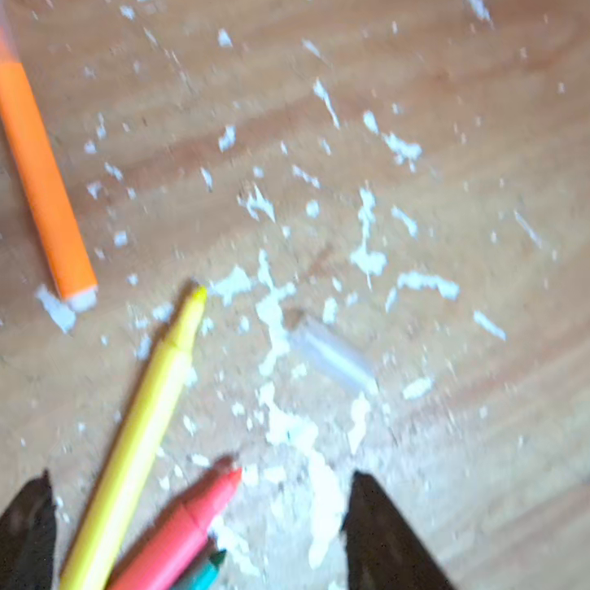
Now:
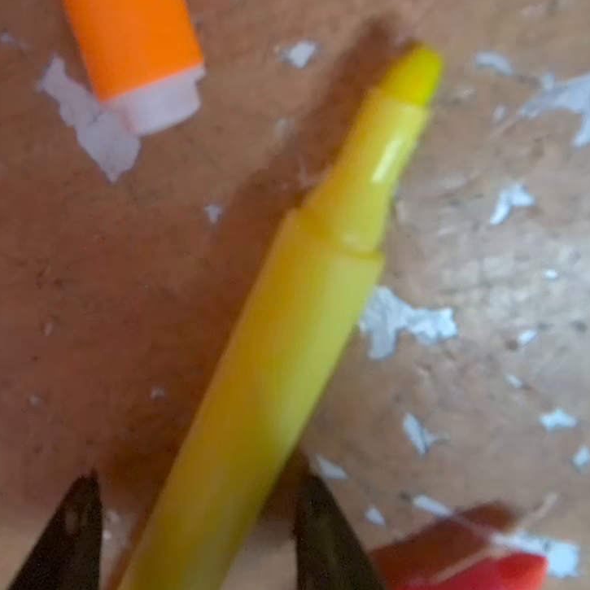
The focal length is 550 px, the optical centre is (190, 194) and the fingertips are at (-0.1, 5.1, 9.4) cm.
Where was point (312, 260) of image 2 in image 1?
[169, 354]
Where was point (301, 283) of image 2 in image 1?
[164, 364]
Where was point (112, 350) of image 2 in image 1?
[62, 409]
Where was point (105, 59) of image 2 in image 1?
[62, 282]
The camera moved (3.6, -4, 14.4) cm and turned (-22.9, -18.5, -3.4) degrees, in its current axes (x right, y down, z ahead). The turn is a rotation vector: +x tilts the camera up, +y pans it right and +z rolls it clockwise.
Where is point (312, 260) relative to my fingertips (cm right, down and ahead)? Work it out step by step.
Match in image 1: (169, 354)
Lens distortion: small, but non-square pixels can throw off triangulation
Estimated depth ≈ 7.6 cm
Right of the camera = (x - centre x) · depth / focal length = (312 - 190) · 7.6 / 550 = 1.7 cm
Down from the camera = (y - centre y) · depth / focal length = (260 - 194) · 7.6 / 550 = 0.9 cm
From the fingertips = (right, down, depth) - fingertips = (1.7, 0.9, 7.6) - (-0.1, 5.1, 9.4) = (1.8, -4.2, -1.8) cm
Between the fingers? no
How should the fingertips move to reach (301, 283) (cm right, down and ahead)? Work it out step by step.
Match in image 1: (164, 364)
Lens distortion: small, but non-square pixels can throw off triangulation
Estimated depth ≈ 7.7 cm
Right of the camera = (x - centre x) · depth / focal length = (301 - 190) · 7.7 / 550 = 1.6 cm
Down from the camera = (y - centre y) · depth / focal length = (283 - 194) · 7.7 / 550 = 1.2 cm
From the fingertips = (right, down, depth) - fingertips = (1.6, 1.2, 7.7) - (-0.1, 5.1, 9.4) = (1.7, -3.9, -1.7) cm
Between the fingers? no
